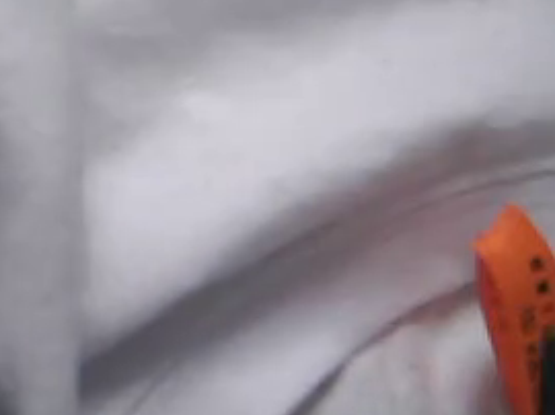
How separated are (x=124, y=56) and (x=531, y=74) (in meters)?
0.07

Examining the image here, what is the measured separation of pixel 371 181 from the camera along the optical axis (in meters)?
0.16

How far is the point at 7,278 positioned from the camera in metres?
0.13

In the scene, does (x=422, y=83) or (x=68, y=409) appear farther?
(x=422, y=83)

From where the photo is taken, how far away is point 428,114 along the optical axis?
0.549ft

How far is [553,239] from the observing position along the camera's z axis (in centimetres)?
18.0

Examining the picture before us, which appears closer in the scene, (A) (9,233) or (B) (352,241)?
(A) (9,233)

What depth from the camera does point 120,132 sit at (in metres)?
0.15

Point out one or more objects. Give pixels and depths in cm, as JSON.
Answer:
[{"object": "white T-shirt", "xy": [391, 48], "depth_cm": 17.3}]

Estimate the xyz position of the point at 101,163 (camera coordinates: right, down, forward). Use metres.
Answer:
(-0.026, -0.006, 0.147)

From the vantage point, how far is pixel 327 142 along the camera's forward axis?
0.16 meters

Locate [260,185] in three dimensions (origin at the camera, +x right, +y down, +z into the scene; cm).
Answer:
(-0.3, -0.3, 15.1)

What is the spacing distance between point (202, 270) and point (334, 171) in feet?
0.09

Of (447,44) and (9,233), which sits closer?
(9,233)

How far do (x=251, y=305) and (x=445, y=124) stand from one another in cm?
4.4

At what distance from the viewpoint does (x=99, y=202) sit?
0.14 m

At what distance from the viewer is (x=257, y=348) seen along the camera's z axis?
15.4 cm

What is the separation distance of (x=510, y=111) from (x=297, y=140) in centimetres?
4.2
